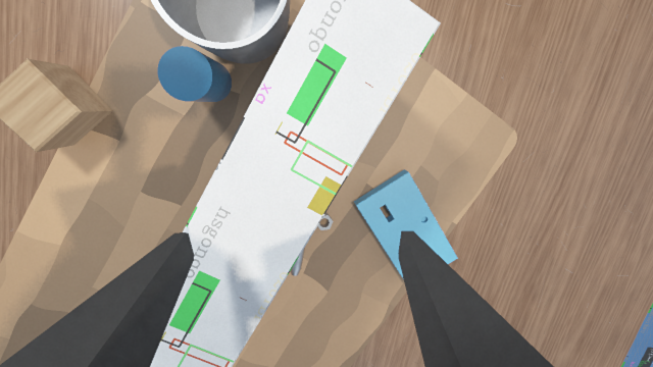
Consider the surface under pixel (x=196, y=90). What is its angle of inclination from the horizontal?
0°.
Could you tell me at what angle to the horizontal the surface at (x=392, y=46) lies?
0°.
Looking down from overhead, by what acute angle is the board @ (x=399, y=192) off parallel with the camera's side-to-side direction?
58°.
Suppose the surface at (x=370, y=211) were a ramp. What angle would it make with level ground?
0°.
